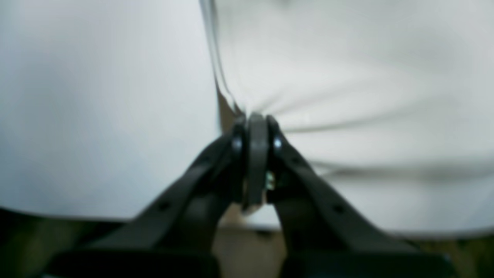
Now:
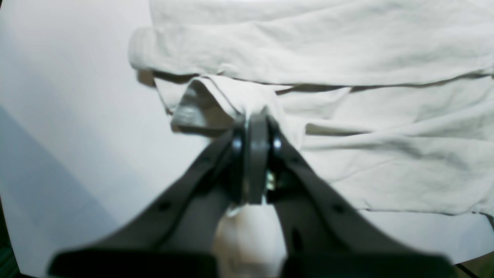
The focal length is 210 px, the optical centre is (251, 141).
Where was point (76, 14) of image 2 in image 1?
out of view
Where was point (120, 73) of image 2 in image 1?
out of view
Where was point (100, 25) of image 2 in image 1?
out of view
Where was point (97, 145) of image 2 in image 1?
out of view
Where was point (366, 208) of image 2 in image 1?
[366, 140]
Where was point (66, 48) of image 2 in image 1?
out of view
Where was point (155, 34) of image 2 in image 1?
out of view
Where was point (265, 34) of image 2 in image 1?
out of view
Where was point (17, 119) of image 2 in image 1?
out of view
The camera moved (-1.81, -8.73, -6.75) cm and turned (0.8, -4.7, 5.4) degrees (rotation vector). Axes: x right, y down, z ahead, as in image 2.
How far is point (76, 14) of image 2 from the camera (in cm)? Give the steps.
Same point in image 1: out of view, so can't triangulate
Estimated depth ≈ 18.6 cm
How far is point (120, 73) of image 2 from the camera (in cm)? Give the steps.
Same point in image 1: out of view, so can't triangulate
Estimated depth ≈ 19.7 cm
